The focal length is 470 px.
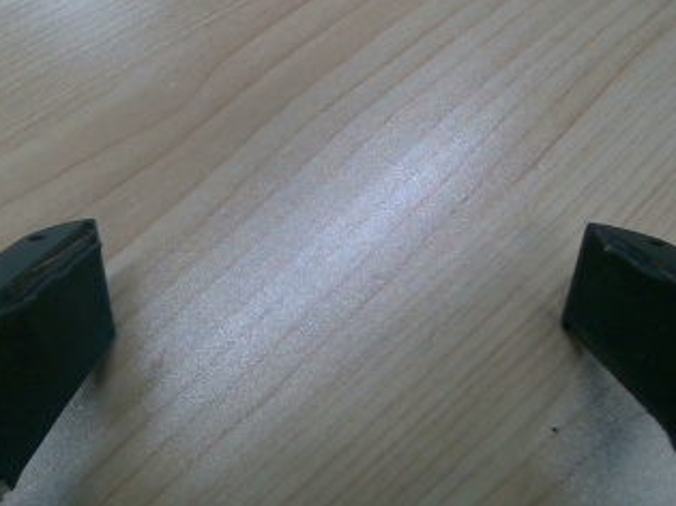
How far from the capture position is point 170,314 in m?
0.096

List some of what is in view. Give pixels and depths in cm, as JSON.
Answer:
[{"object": "table", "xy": [368, 209], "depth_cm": 11.0}]

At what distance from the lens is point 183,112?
0.377ft

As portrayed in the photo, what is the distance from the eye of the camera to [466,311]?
0.337 ft

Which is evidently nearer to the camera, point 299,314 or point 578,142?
point 299,314

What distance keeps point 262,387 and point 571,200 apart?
8.5 centimetres

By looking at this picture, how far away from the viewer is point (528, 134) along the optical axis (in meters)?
0.122

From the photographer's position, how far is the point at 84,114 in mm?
112

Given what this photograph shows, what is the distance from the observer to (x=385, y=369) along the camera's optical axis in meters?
0.096

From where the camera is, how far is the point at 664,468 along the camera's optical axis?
0.095m

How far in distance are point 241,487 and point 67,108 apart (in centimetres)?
9.9

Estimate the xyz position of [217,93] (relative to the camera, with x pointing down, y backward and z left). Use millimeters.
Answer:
(-41, -118, 31)

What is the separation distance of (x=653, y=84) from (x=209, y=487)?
149mm

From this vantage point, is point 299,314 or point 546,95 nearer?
point 299,314

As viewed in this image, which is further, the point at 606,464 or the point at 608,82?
the point at 608,82

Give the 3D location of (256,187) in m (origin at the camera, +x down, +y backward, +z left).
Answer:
(-0.015, -0.109, 0.019)

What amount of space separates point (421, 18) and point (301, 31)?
0.035 m

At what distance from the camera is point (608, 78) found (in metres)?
0.131
